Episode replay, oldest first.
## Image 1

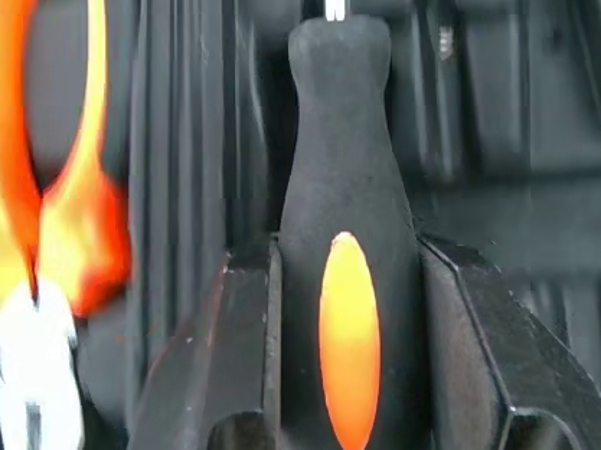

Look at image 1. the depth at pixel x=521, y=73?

9.9 cm

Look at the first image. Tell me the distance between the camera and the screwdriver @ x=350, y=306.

7.8 cm

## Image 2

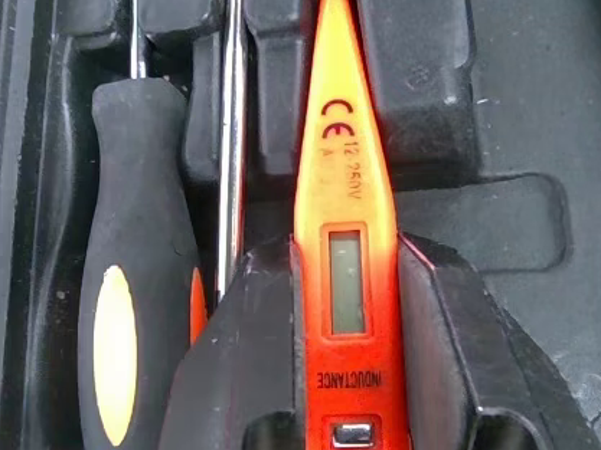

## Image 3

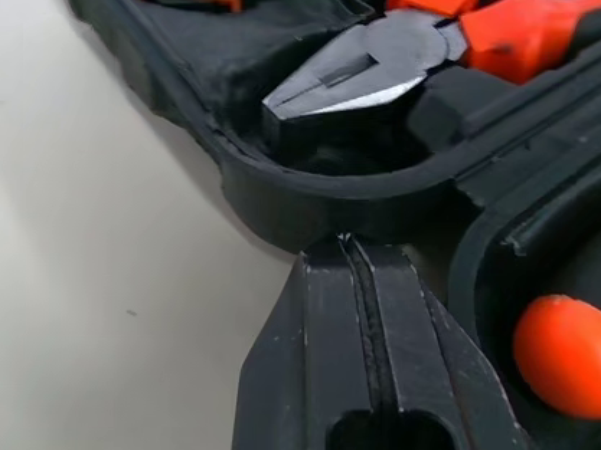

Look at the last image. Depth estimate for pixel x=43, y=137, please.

13.3 cm

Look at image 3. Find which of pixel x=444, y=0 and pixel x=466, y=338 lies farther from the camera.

Pixel x=444, y=0

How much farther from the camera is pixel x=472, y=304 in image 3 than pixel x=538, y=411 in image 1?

2.8 cm

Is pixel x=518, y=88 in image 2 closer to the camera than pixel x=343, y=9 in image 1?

Nope

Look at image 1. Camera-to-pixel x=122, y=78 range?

11.8 cm

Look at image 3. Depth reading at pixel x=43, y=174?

12.6 cm

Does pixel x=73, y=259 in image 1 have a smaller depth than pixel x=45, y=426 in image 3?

Nope

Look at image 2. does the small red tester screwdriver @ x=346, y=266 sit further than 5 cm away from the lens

Yep

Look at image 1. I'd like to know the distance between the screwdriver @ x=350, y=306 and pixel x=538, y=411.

2.8 cm

